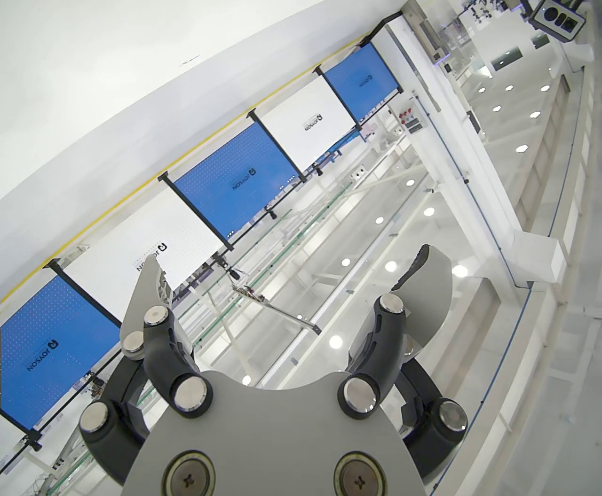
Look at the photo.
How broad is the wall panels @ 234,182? 0.77 m
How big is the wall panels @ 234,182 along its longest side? 1.10 m
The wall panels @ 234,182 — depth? 2.46 m
